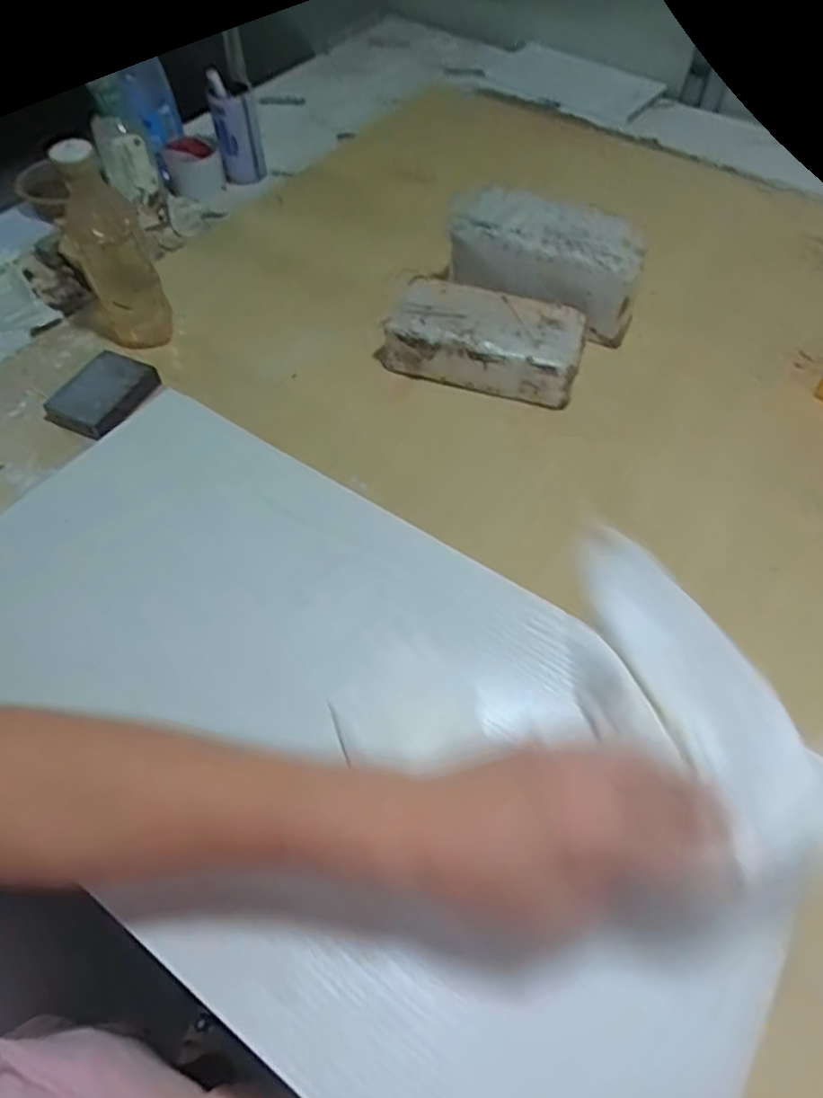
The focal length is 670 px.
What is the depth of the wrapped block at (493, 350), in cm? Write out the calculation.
Endpoints: (385, 318), (580, 363)
Real size ≈ 21.4 cm
Size in pixels = √((580 - 385)² + (363 - 318)²) = 200 px
Depth = focal length × real size / size in pixels = 670 × 21.4 / 200 = 71.7 cm
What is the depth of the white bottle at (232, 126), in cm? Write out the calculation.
Endpoints: (215, 68), (243, 185)
Real size ≈ 16.6 cm
Size in pixels = √((243 - 215)² + (185 - 68)²) = 120 px
Depth = focal length × real size / size in pixels = 670 × 16.6 / 120 = 92.7 cm
